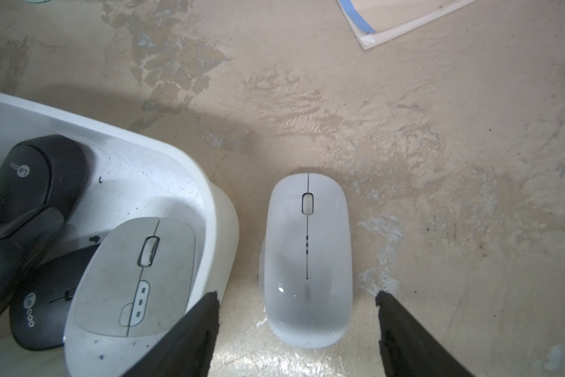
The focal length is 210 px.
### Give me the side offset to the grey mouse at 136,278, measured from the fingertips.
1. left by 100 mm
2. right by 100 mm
1

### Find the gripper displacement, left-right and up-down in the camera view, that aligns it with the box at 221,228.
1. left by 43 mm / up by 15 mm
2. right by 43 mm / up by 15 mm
1

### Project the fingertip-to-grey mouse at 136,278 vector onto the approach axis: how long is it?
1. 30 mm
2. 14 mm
1

